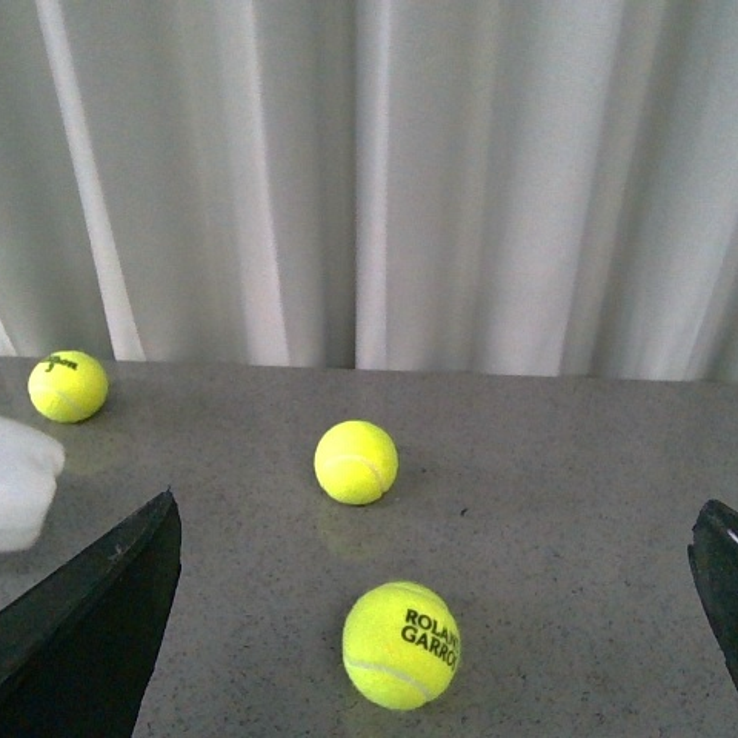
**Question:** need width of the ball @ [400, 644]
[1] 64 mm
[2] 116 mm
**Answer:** [1]

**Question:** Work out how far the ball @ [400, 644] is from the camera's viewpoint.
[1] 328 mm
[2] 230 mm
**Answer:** [1]

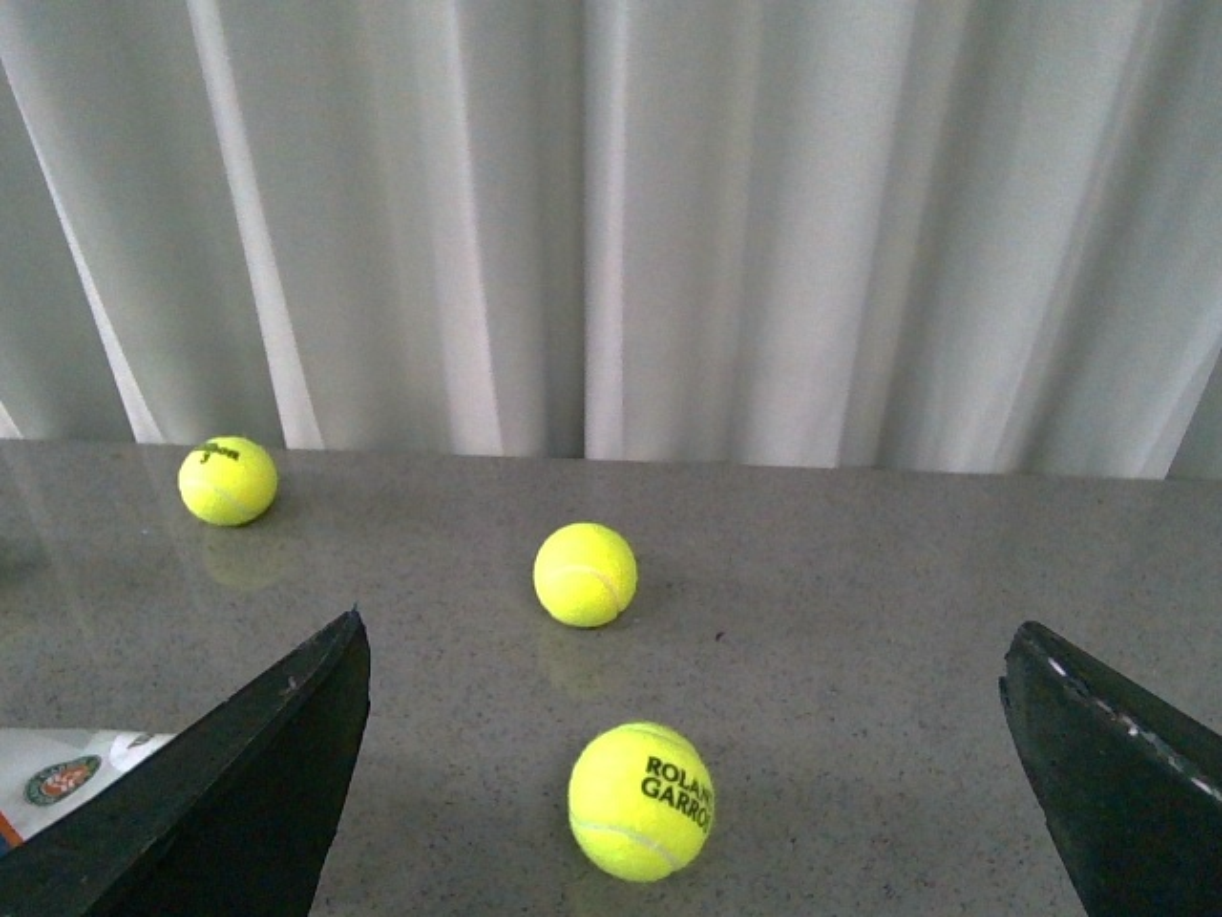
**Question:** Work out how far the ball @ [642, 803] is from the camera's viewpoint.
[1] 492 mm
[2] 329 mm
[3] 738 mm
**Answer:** [2]

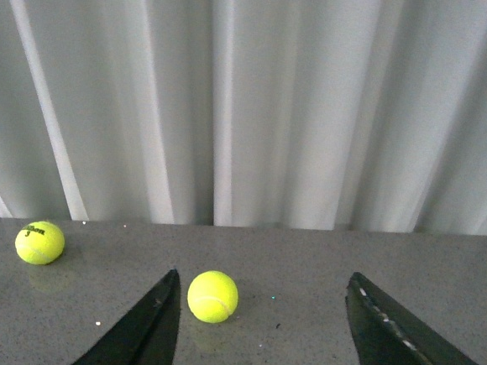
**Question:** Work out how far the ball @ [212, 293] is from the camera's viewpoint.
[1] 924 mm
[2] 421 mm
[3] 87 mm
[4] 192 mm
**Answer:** [2]

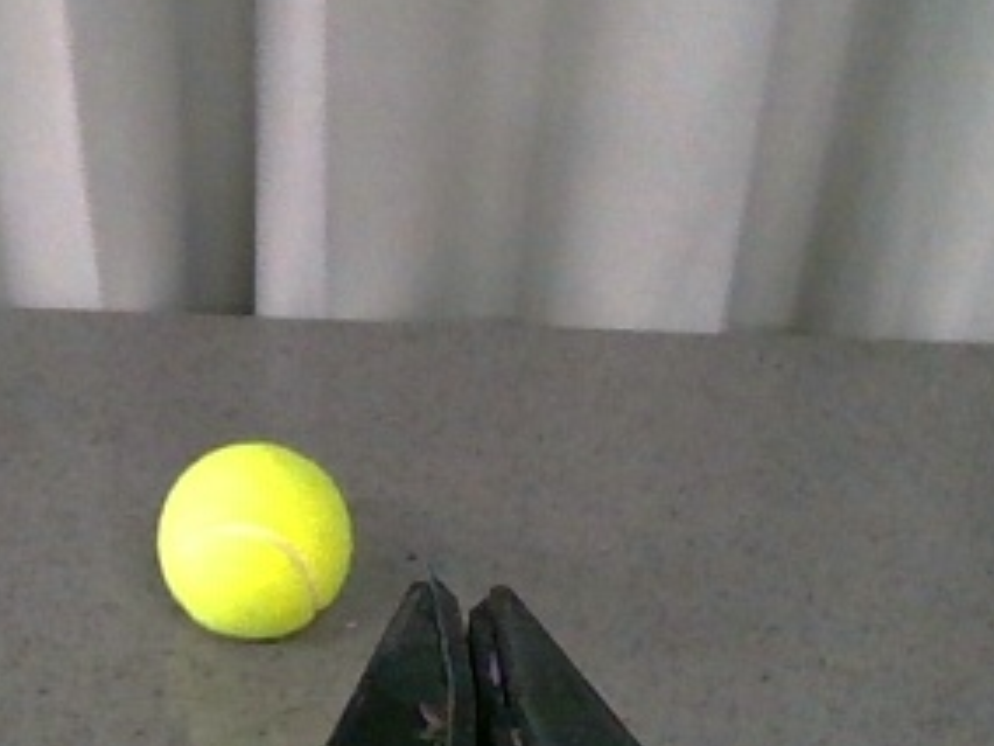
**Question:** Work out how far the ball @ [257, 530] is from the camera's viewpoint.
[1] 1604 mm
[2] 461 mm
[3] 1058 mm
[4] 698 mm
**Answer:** [2]

